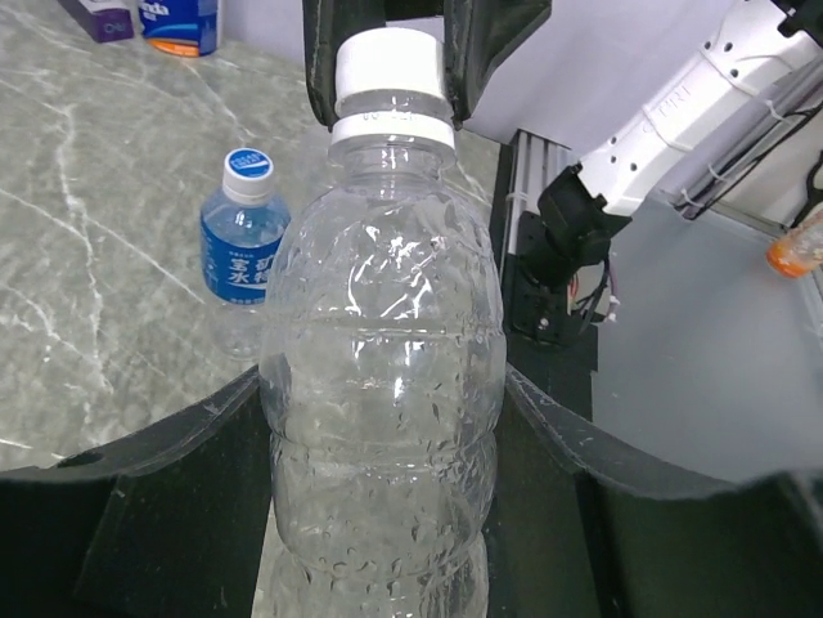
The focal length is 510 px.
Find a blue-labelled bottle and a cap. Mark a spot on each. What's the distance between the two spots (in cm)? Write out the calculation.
Blue-labelled bottle: at (244, 218), depth ≈ 32.6 cm
Cap: at (247, 170), depth ≈ 30.8 cm
Offset across the image ≈ 2.7 cm
Depth offset = 32.6 − 30.8 = 1.8 cm
Total distance = √(offset across the image² + depth offset²) = √(2.7² + 1.8²) = 3.2 cm
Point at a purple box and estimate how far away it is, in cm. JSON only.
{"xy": [104, 18], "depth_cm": 61.7}
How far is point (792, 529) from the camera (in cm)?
3.6
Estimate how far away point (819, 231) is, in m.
0.732
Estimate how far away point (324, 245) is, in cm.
10.5
